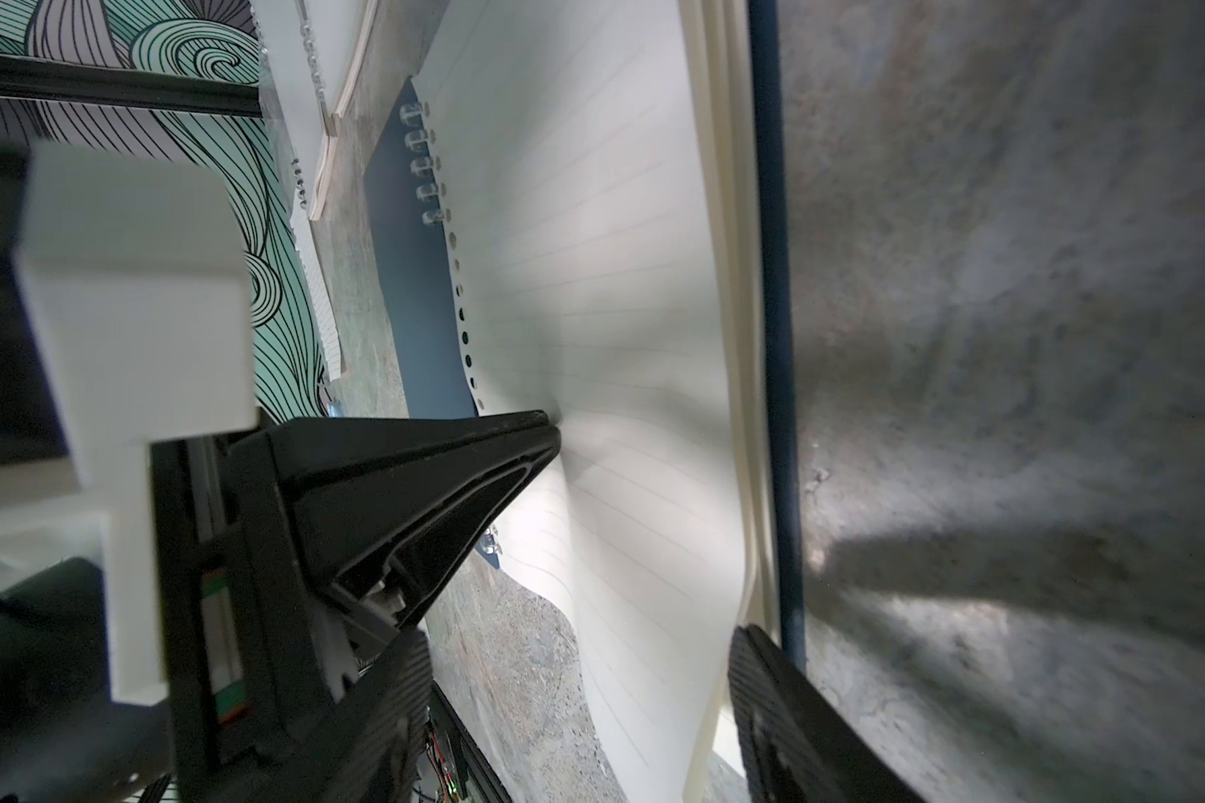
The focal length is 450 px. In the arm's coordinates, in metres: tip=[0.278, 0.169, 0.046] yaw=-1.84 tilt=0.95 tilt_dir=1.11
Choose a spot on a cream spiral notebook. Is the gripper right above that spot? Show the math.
Cream spiral notebook: at (587, 97)
Where the gripper would land: (704, 569)
Offset right in the picture ≈ -0.038 m
Offset up in the picture ≈ 0.108 m
Picture right, in the arm's axes = (cos(yaw), sin(yaw)) = (cos(-1.84), sin(-1.84)) = (-0.266, -0.964)
Picture up, in the arm's axes = (-sin(yaw), cos(yaw)) = (0.964, -0.266)
Move = offset right * picture right + offset up * picture up = -0.038 * (-0.266, -0.964) + 0.108 * (0.964, -0.266) = (0.114, 0.008) m
New position = tip + move = (0.278, 0.169) + (0.114, 0.008) = (0.392, 0.177) m
Distance to move = sqrt(0.114^2 + 0.008^2) = 0.114 m
Lined up (within 0.02 m)? 0.114 >= 0.02, so no
